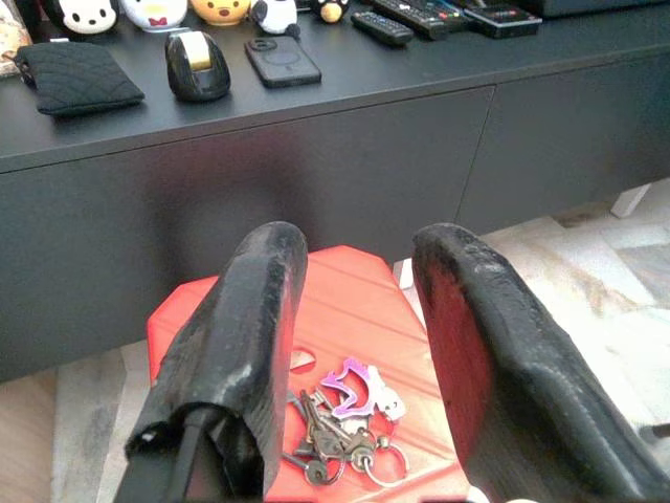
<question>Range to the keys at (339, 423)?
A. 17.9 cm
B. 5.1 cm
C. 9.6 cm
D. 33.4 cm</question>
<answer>D</answer>
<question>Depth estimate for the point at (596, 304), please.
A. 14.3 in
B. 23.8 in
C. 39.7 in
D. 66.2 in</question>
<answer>C</answer>
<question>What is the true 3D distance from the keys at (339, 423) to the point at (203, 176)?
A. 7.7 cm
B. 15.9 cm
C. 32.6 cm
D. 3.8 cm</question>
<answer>C</answer>
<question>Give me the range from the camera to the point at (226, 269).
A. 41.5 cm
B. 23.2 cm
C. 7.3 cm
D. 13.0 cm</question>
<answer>C</answer>
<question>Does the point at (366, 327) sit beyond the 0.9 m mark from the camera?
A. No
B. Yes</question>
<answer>A</answer>
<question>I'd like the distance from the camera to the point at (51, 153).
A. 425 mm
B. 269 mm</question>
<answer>A</answer>
